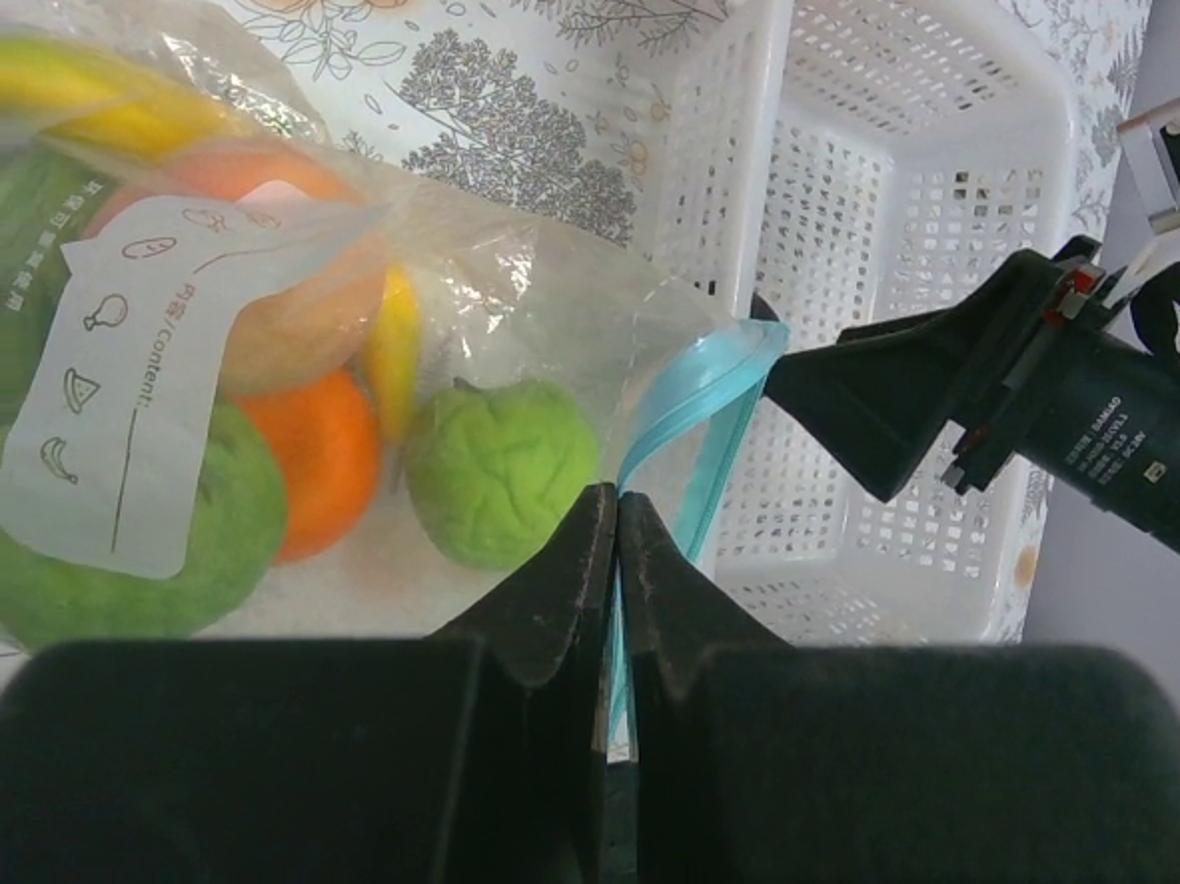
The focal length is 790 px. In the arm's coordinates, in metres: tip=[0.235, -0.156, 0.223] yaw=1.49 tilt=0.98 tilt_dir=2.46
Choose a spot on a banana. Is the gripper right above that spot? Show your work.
Banana: pixel (80, 96)
Going straight down, the gripper lands at: (343, 424)
Gap right in the picture ~ -0.065 m
Gap up in the picture ~ 0.096 m
Picture right, in the arm's axes = (cos(yaw), sin(yaw)) = (cos(1.49), sin(1.49)) = (0.081, 0.997)
Picture up, in the arm's axes = (-sin(yaw), cos(yaw)) = (-0.997, 0.081)
Move = gap right * picture right + gap up * picture up = -0.065 * (0.081, 0.997) + 0.096 * (-0.997, 0.081) = (-0.101, -0.057) m
Goal = tip + move = (0.235, -0.156) + (-0.101, -0.057) = (0.134, -0.213) m
Distance to move = sqrt((-0.101)**2 + (-0.057)**2) = 0.116 m
Lined up (within 0.02 m)? 0.116 >= 0.02, so no
